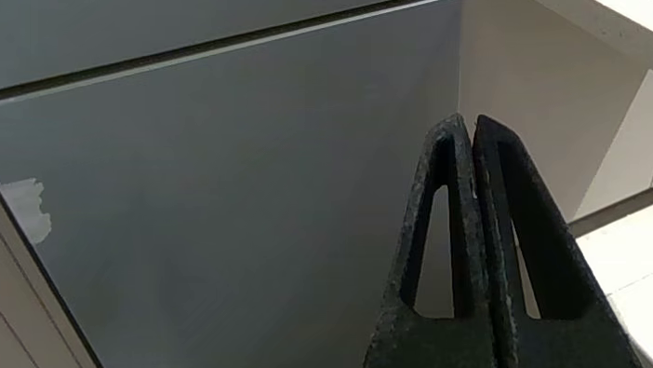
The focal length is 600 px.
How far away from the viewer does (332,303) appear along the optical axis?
1.009m

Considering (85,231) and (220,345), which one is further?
(220,345)

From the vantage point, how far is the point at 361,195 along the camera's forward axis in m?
0.889

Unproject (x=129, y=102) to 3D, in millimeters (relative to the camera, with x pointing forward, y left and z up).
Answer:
(682, 206, 88)

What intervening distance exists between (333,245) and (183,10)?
0.423 metres

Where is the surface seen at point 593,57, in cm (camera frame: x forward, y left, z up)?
(101.1, -47.5, 22.6)

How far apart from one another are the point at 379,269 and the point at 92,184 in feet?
1.491

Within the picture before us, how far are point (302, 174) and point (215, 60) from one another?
208mm

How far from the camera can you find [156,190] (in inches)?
29.86

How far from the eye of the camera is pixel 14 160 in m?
0.678

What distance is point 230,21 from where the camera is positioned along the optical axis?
665 mm

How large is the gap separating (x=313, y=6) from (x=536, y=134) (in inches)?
22.25

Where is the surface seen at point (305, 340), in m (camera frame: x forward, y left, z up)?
(1.041, 0.030, -0.258)

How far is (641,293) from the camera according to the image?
4.058 ft

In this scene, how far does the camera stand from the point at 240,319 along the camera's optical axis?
947mm

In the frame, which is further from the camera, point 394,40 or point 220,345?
point 220,345

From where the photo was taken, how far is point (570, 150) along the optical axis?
1142 millimetres

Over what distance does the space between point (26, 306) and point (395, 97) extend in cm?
56.8

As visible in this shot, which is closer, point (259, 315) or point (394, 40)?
point (394, 40)

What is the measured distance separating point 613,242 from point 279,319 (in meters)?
0.821

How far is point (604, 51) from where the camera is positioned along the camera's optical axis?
39.81 inches
